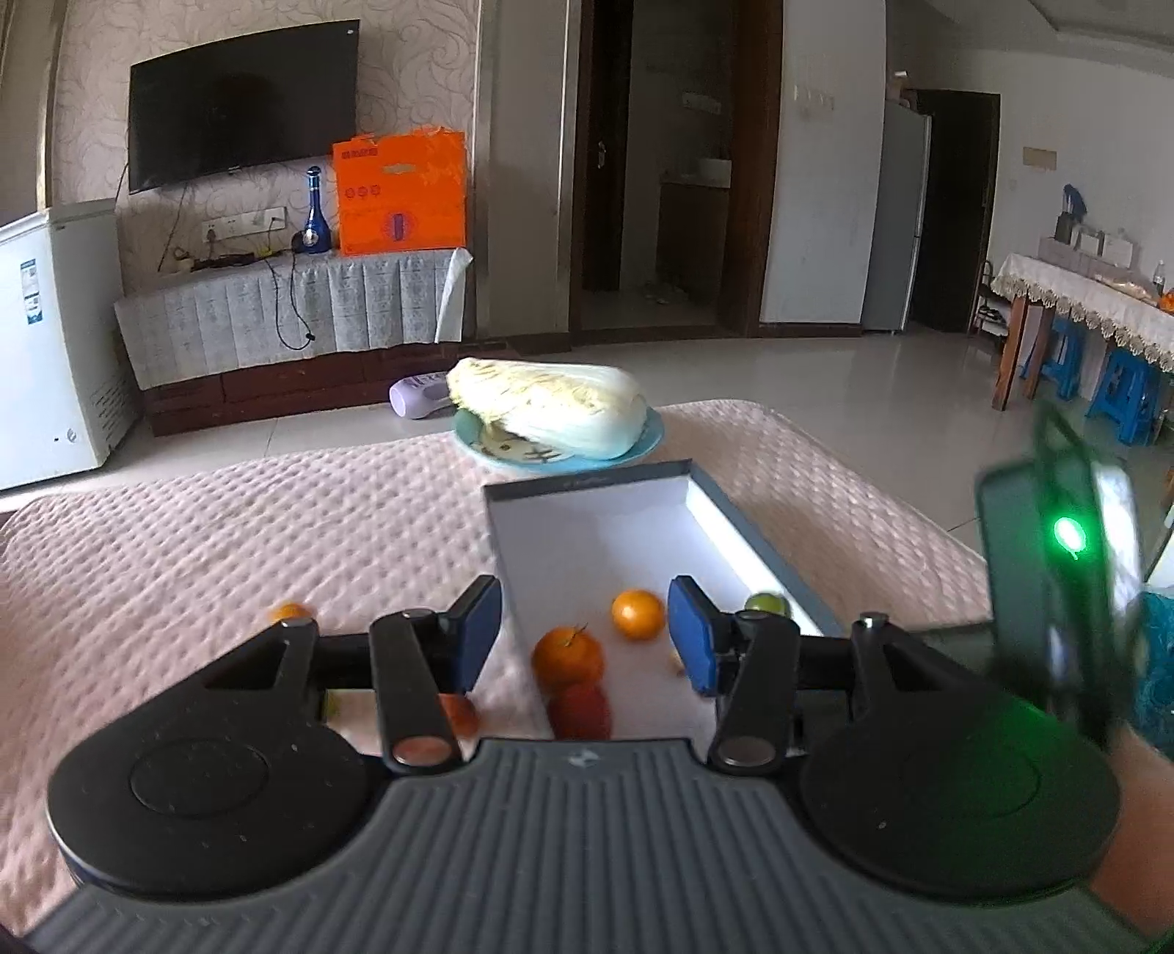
Before I go further, how long is the cabbage?
about 7.7 inches
For a 1.7 inches opening, is the cabbage narrow enough? Reply YES or NO.
NO
Which is closest to the camera between the blue plate and the large orange mandarin at x=569, y=657?
the large orange mandarin
Give me the range from the camera to the cabbage.
about 19.0 inches
Estimate the camera's range to the box at x=401, y=187.
about 57.0 inches
